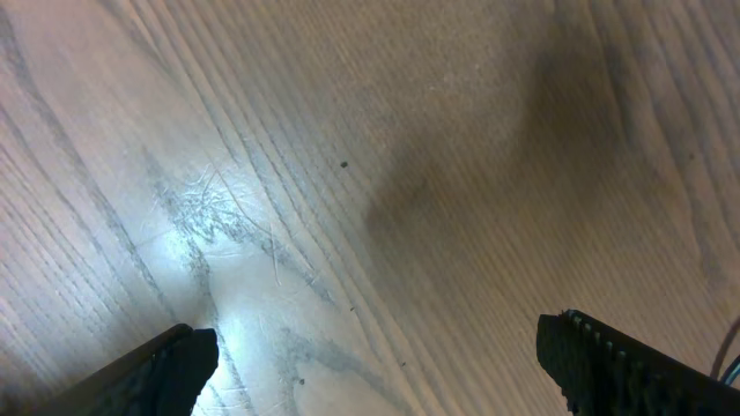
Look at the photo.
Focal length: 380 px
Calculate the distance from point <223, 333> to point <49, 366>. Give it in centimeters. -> around 9.8cm
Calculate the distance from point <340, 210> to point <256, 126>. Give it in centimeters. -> around 6.2cm
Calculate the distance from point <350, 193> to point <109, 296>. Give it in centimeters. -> around 14.3cm
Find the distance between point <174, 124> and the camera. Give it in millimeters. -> around 194mm
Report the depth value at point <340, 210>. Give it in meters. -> around 0.201m
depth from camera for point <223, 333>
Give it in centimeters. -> around 20.6cm
